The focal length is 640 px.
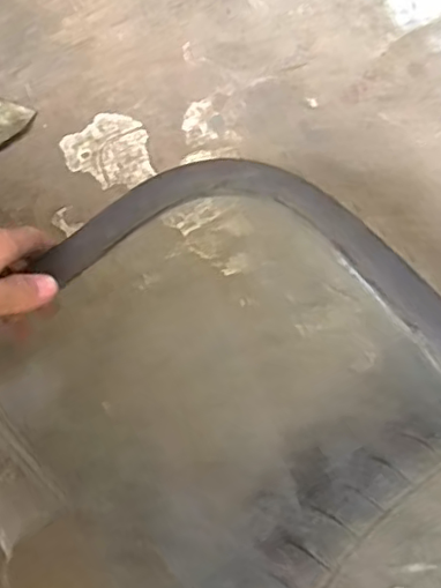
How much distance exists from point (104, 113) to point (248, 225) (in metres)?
0.176

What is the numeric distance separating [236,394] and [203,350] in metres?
0.045

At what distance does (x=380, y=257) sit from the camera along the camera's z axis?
0.398 m

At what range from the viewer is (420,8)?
0.691 meters

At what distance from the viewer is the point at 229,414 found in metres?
0.545

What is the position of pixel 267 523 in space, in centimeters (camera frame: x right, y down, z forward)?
(2.2, 11.9, 34.5)

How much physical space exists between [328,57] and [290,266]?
225 mm

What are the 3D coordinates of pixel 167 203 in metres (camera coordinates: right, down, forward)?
(-0.033, -0.055, 0.393)

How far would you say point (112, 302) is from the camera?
555 mm

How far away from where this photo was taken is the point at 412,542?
14.26 inches

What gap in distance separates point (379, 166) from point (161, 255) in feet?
0.734

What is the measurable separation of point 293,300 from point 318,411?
0.096 m

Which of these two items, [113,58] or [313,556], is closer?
[313,556]

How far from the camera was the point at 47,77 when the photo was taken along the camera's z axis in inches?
24.34

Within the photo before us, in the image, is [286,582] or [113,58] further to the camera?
[113,58]

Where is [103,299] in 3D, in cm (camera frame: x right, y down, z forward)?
(-10.4, 0.5, 55.4)

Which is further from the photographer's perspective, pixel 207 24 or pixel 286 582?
pixel 207 24

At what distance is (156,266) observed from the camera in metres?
0.568

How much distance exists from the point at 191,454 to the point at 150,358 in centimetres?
8.5

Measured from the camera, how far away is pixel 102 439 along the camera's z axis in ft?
1.737

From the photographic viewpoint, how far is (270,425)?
54.2 cm
